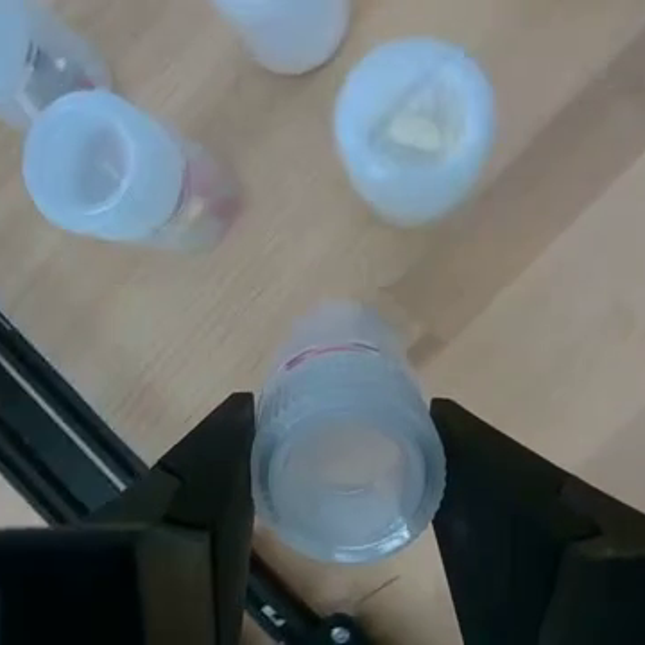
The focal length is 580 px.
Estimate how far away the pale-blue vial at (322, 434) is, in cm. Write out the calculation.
Physical size ≈ 2.8 cm
Edges: (257, 434), (438, 434)
Size in pixels = 438 - 257 = 181 px
Distance from the camera = focal length * physical size / size in pixels = 580 * 2.8 / 181 = 9.0 cm
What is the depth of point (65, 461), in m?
0.345
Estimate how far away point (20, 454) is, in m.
0.347
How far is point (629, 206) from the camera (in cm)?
29.5
